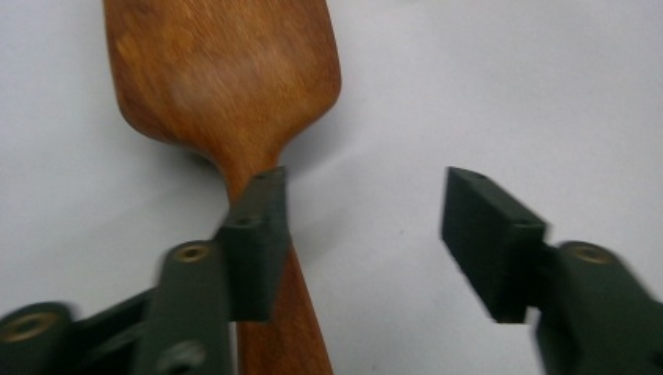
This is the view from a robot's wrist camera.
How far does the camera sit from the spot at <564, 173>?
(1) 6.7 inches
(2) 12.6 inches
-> 1
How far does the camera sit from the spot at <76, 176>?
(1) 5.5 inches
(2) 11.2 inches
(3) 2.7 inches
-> 1
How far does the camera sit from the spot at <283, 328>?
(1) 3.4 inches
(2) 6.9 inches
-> 1
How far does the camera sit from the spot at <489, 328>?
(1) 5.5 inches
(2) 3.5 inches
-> 1
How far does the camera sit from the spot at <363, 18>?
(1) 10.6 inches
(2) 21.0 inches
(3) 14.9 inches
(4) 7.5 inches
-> 4
